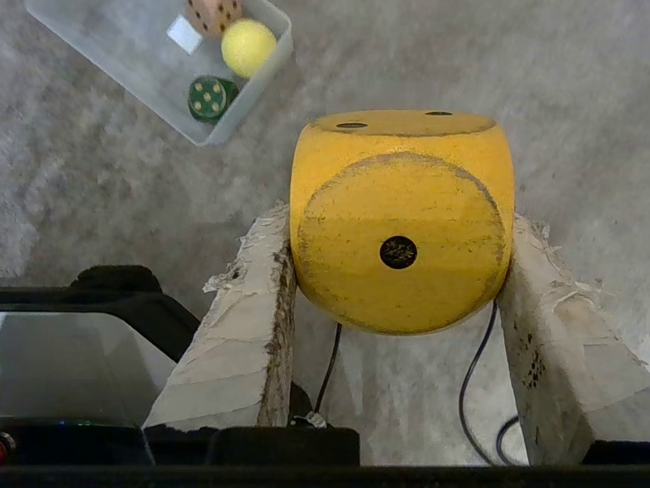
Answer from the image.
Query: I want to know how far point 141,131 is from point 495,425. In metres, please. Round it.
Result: 0.63 metres
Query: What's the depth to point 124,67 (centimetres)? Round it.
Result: 60 centimetres
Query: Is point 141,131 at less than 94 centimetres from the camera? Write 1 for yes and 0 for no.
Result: 1
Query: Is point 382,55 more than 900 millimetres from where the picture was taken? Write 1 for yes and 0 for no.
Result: 0
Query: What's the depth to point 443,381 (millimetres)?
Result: 586 millimetres
